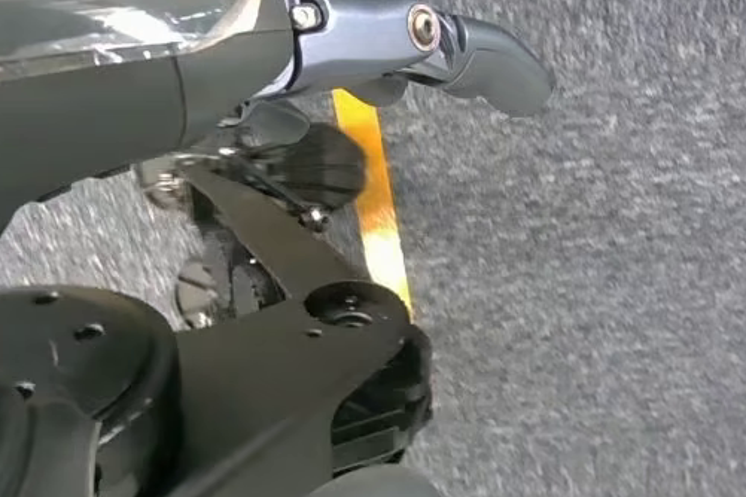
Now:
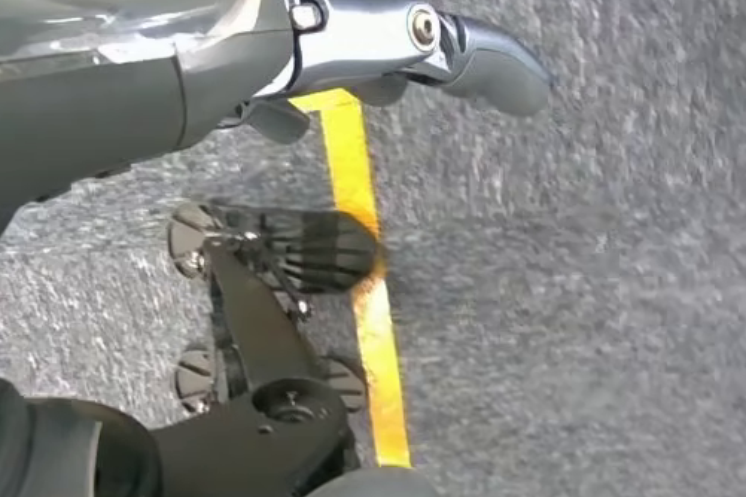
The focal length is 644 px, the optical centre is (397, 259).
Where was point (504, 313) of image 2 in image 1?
[512, 206]
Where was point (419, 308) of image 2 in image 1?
[424, 206]
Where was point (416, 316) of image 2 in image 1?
[421, 214]
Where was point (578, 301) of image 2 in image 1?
[589, 189]
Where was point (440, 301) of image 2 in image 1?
[445, 197]
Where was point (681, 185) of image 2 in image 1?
[693, 55]
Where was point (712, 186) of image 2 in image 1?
[726, 55]
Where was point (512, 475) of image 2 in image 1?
[528, 382]
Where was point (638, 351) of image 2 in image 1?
[653, 241]
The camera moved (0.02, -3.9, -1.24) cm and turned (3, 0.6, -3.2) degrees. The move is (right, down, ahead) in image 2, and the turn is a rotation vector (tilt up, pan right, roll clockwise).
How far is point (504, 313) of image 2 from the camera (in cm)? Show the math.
Same point in image 1: (512, 206)
Lens distortion: small
Corrected for the turn = (512, 206) rotated by (-3, -0.6, 3.2) degrees = (507, 246)
Parallax in y = 246 - 313 = -67 px
Pixels from centre = 246 - 259 = -13 px
Depth = (focal length * move down - pixels from centre * move ahead) / parallax = (644 * (-3.9) - (-13) * (-1.24)) / (-67) = (-2511.6 - 16.12) / (-67) = -2527.72 / (-67) = 37.7 cm
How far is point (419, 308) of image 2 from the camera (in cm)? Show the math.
Same point in image 1: (424, 206)
Lens distortion: small
Corrected for the turn = (424, 206) rotated by (-3, -0.6, 3.2) degrees = (419, 241)
Parallax in y = 241 - 308 = -67 px
Pixels from centre = 241 - 259 = -18 px
Depth = (focal length * move down - pixels from centre * move ahead) / parallax = (644 * (-3.9) - (-18) * (-1.24)) / (-67) = (-2511.6 - 22.32) / (-67) = -2533.92 / (-67) = 37.8 cm
